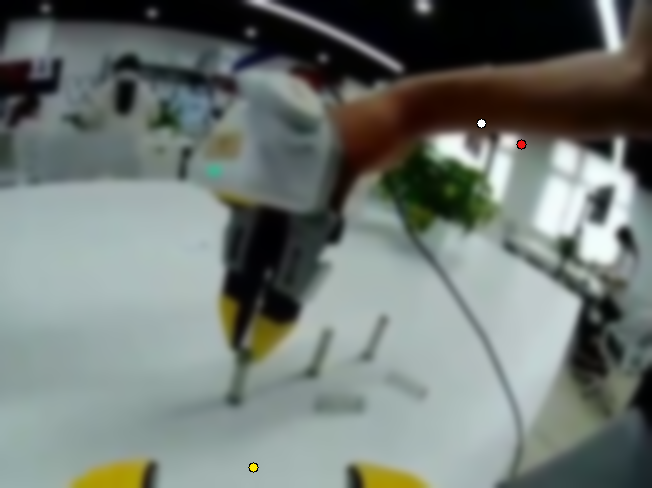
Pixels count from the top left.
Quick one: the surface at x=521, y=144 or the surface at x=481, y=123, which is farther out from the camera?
the surface at x=521, y=144
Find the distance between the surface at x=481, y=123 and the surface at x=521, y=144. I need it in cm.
614.8 centimetres
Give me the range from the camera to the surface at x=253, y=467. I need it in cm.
21.5 centimetres
